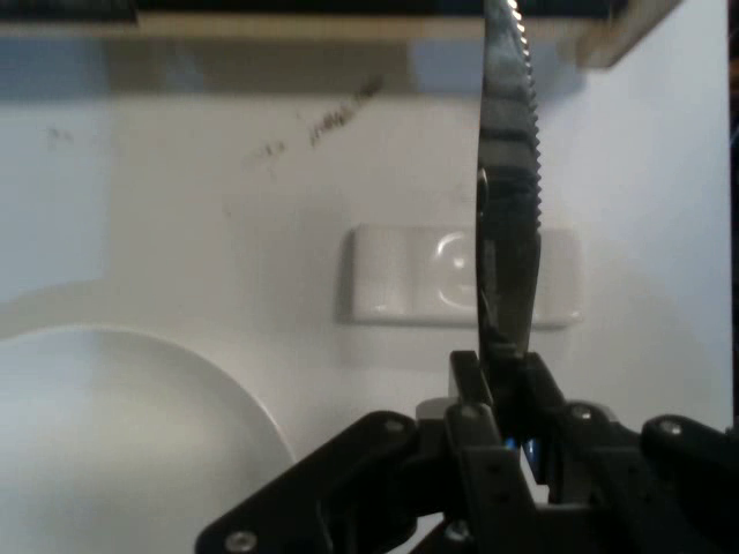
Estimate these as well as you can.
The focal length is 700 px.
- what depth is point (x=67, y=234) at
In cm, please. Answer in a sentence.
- Point (x=67, y=234) has a depth from the camera of 30.1 cm.
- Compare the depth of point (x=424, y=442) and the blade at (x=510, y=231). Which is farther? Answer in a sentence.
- Seen from the camera, of point (x=424, y=442) and the blade at (x=510, y=231) the further one is the blade at (x=510, y=231).
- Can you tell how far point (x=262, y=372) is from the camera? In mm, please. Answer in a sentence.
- Point (x=262, y=372) is at a depth of 301 mm.
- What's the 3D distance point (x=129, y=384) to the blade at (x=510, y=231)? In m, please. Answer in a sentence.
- The straight-line distance between point (x=129, y=384) and the blade at (x=510, y=231) is 0.185 m.
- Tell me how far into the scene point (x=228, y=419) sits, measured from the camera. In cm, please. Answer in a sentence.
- The camera sees point (x=228, y=419) at a depth of 28.5 cm.
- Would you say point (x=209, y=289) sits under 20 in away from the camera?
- yes
